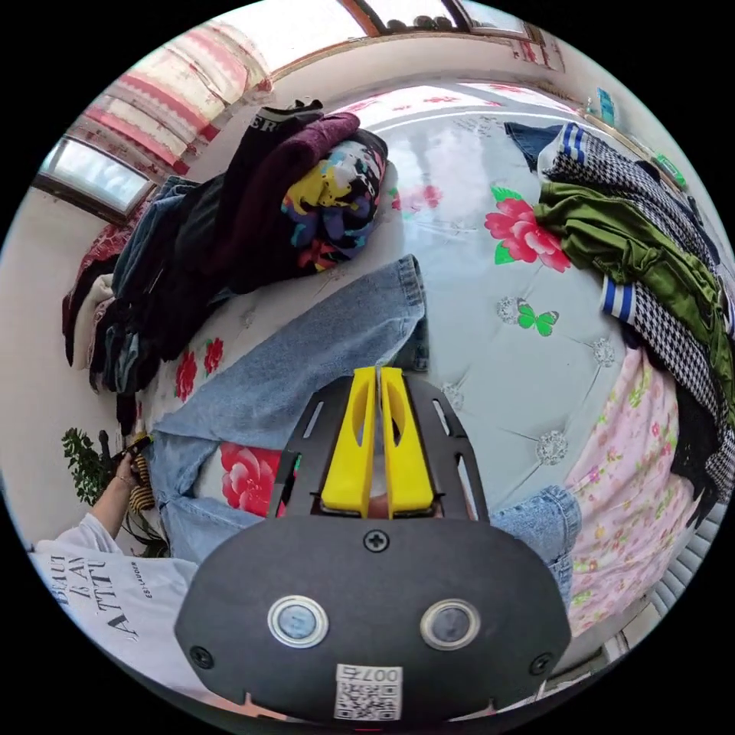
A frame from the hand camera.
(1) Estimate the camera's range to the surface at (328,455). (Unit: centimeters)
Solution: about 7.3 centimeters
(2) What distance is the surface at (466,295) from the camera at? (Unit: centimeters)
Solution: about 20.1 centimeters
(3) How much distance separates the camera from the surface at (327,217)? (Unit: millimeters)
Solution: about 201 millimeters
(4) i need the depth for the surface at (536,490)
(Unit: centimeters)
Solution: about 14.3 centimeters
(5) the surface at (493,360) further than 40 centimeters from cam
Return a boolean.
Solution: false
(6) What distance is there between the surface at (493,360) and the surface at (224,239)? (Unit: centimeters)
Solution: about 35.2 centimeters
